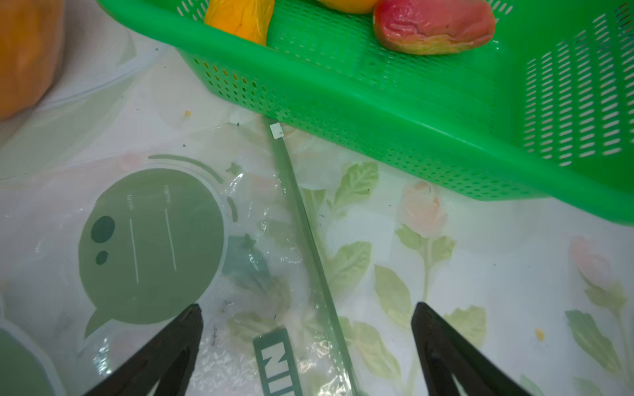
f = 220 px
how much farther the small white slider at (275, 131) is than the spot at (438, 356):
13.0 cm
depth reading for the spot at (477, 181):
16.4 cm
additional distance the spot at (117, 178) beyond the spot at (103, 350):
3.4 cm
camera range to the spot at (418, 231):
19.9 cm
the spot at (422, 24) distance from viewpoint:
20.7 cm
the small white slider at (275, 131) to the spot at (422, 24) straight line:
16.6 cm
